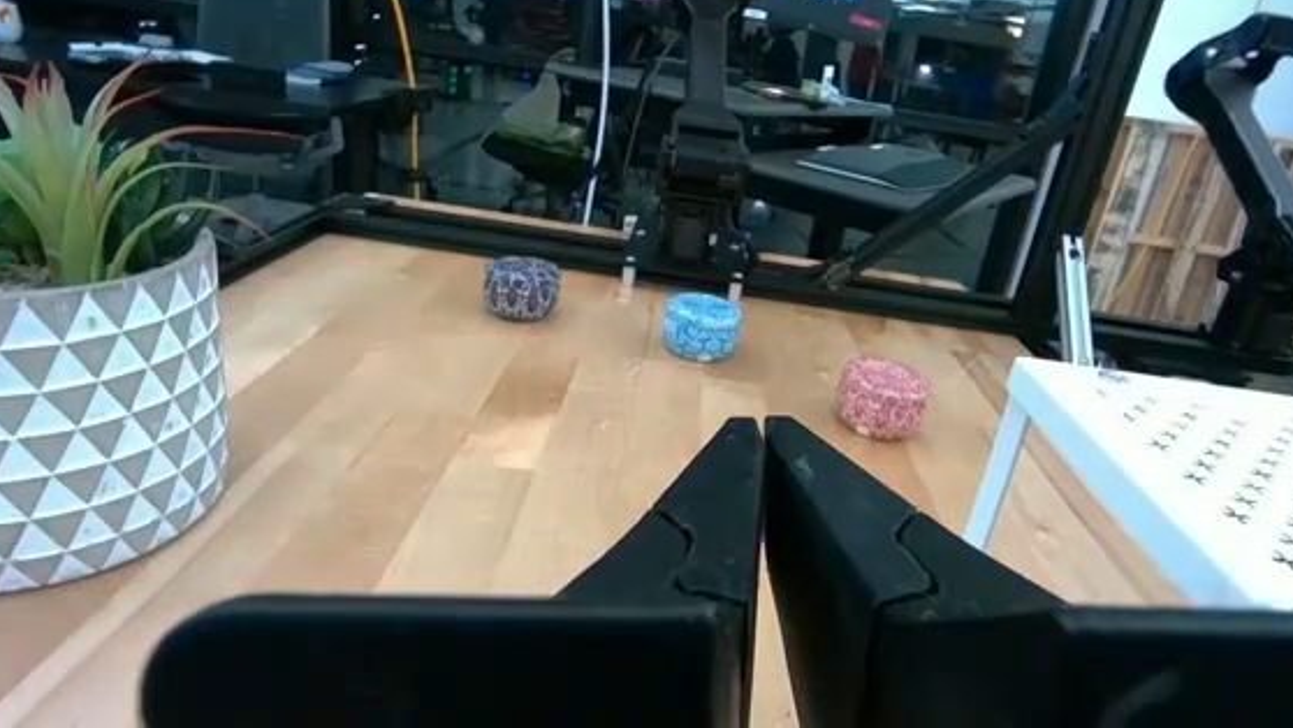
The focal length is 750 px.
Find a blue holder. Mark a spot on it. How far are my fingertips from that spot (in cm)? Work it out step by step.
Where the fingertips would meet: pixel (755, 450), depth ~ 11.0 cm
Blue holder: pixel (703, 318), depth ~ 59.3 cm
Ahead = object depth - fingertip depth = 59.3 - 11.0 = 48.3 cm
Right of the fingertips ~ 0.4 cm
Down from the fingertips ~ -1.9 cm
Distance = sqrt(ahead**2 + right**2 + down**2) = sqrt(48.3**2 + 0.4**2 + (-1.9)**2) = 48.3 cm
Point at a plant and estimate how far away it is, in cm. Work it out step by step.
Location: (68, 184)
Opposite edges: (80, 283), (100, 92)
Apparent size = sqrt((100 - 80)**2 + (283 - 92)**2) = 192 px
Real size ~ 7.5 cm
Distance from the camera = focal length * real size / apparent size = 750 * 7.5 / 192 = 29.3 cm
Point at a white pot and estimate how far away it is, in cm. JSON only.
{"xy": [79, 367], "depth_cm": 27.4}
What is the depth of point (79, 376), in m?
0.28
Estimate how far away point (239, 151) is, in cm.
294.7
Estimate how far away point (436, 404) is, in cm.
48.1
